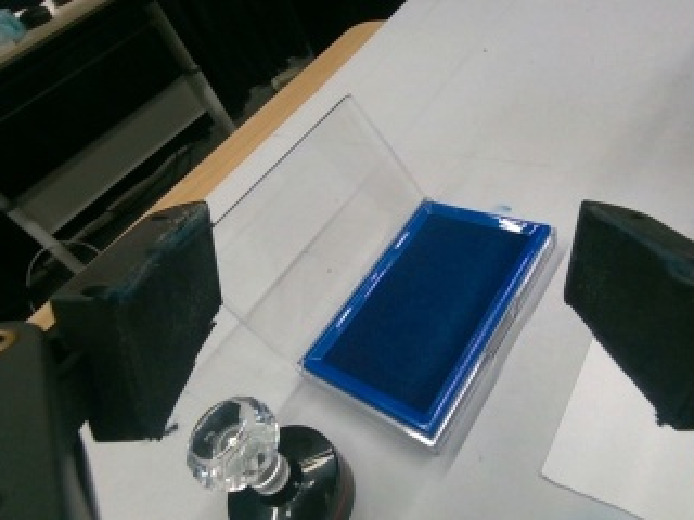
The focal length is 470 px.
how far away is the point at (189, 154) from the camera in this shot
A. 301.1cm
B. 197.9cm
B. 197.9cm
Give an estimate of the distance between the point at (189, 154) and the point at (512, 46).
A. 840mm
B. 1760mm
B. 1760mm
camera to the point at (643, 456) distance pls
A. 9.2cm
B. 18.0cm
B. 18.0cm
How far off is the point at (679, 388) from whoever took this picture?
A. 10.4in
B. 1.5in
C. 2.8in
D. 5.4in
C. 2.8in
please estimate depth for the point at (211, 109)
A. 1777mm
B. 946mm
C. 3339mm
A. 1777mm
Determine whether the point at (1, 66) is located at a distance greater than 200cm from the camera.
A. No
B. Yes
A. No
